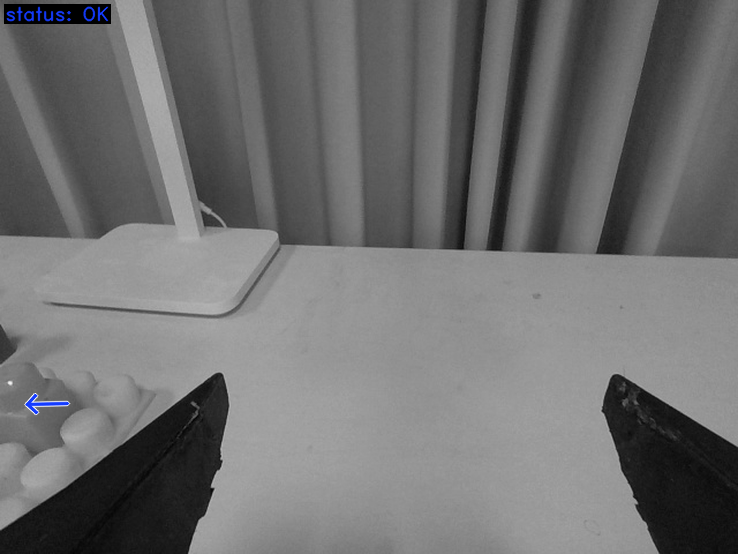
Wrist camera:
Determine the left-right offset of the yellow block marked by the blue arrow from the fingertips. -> left 20.3 cm
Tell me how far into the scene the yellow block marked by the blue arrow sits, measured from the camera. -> roughly 25.8 cm
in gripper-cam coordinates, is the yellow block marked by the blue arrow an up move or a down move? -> down
